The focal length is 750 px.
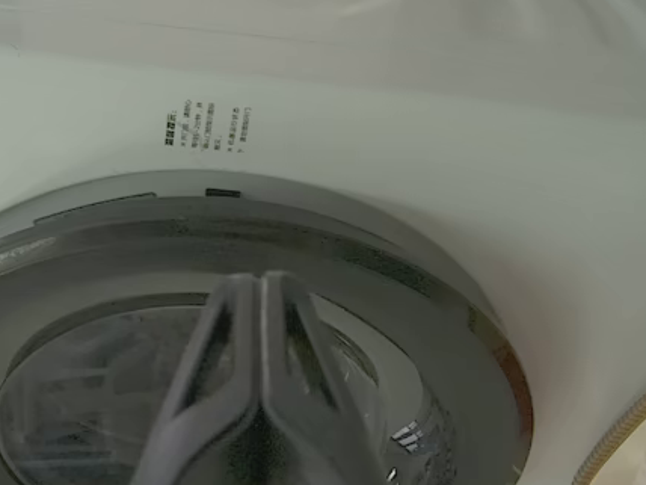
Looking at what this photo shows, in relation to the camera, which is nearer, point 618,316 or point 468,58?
point 468,58

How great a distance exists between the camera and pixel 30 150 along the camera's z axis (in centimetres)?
40.0

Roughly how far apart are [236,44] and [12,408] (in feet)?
1.038

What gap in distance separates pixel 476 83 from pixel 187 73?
0.156 m

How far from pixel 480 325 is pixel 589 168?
0.357 feet

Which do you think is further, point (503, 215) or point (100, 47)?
point (503, 215)

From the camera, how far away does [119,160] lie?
411mm

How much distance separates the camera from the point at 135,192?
40.8 centimetres

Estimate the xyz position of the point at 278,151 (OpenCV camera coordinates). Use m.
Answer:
(-0.026, -0.051, 0.416)

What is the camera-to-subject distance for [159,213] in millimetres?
383

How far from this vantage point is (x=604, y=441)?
0.579 m

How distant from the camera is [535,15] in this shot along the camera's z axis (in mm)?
483

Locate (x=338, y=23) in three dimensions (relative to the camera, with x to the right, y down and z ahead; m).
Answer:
(0.009, -0.128, 0.427)

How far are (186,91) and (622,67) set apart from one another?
25.5cm

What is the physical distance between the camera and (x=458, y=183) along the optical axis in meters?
0.438

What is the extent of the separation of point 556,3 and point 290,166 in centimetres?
22.7

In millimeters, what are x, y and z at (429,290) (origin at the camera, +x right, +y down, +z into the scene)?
(58, 26, 429)

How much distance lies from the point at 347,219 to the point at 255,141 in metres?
0.067

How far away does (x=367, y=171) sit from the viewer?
0.429 m

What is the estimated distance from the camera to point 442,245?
1.541 ft
